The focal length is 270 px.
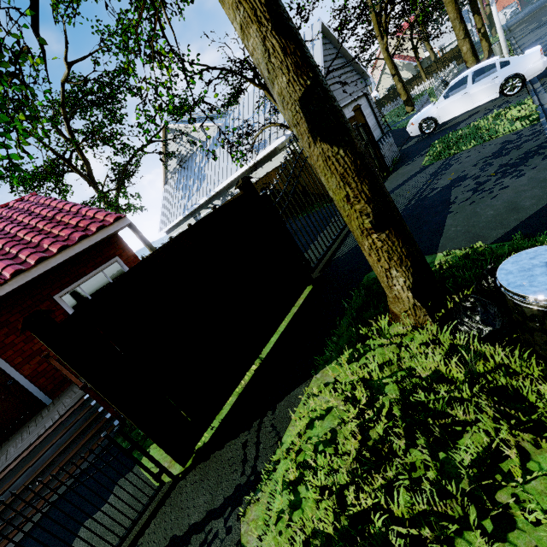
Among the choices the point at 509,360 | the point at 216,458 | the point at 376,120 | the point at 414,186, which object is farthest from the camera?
the point at 376,120

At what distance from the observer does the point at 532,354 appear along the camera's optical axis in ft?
7.52

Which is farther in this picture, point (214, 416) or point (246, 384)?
point (246, 384)

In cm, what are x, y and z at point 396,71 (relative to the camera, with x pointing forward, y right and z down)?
(2036, 913, -1505)

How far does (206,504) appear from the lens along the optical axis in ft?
9.86

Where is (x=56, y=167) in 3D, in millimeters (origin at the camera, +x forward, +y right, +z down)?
(18234, -14445, -7094)

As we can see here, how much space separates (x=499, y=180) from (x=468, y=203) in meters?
0.85

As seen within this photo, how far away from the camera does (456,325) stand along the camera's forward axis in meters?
2.85

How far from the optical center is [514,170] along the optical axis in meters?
5.41

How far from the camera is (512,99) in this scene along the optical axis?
952cm

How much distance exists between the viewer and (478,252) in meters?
4.00

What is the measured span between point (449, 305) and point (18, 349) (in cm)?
920

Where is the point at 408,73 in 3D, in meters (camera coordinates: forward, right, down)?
(42.88, 21.24, -31.29)

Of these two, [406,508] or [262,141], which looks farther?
[262,141]

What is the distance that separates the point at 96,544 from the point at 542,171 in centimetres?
881

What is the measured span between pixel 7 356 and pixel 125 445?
4361mm

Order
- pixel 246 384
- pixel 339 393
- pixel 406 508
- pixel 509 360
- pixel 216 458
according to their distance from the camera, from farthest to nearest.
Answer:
pixel 246 384 > pixel 216 458 > pixel 339 393 > pixel 509 360 > pixel 406 508

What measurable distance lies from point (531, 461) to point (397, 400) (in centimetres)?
98

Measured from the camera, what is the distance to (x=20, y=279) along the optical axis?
6555 mm

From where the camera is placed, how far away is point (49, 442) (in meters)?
5.24

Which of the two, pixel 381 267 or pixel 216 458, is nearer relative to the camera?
pixel 381 267

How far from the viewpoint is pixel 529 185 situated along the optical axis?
15.4 ft

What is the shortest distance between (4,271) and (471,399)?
9.23m
